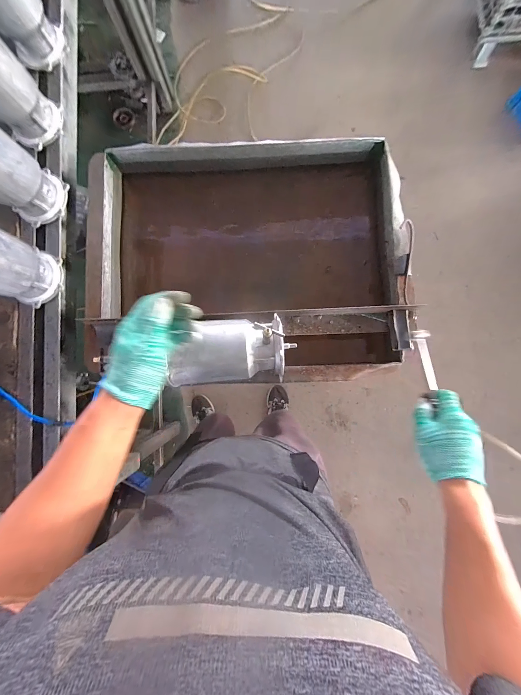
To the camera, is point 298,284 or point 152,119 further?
point 152,119

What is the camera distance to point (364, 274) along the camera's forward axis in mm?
804

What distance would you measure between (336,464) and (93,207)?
1455mm

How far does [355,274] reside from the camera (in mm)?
806

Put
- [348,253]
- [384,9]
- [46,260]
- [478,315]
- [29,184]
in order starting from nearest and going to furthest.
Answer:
[29,184]
[46,260]
[348,253]
[478,315]
[384,9]

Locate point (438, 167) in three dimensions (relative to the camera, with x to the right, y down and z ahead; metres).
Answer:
(1.115, -1.127, 1.670)

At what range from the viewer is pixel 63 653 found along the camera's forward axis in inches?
6.42

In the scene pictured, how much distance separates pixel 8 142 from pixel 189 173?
37.3 centimetres

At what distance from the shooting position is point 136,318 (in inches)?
13.18

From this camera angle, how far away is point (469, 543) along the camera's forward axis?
0.332 m

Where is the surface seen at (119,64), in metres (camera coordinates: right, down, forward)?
(-0.718, -1.441, 1.358)

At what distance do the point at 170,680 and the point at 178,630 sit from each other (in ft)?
0.075

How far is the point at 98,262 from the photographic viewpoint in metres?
0.639

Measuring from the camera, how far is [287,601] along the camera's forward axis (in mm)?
198

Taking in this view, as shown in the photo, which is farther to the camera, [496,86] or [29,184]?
[496,86]

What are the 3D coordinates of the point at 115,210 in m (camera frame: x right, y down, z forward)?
(-0.384, -0.363, 0.706)

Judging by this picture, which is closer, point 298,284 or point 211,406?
point 298,284

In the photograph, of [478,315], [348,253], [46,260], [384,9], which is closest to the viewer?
[46,260]

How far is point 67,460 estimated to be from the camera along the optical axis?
304 millimetres

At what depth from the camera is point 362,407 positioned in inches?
55.15

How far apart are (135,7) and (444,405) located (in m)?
1.919

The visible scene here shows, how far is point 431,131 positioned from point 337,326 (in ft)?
6.083

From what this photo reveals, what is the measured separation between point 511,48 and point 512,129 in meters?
0.429
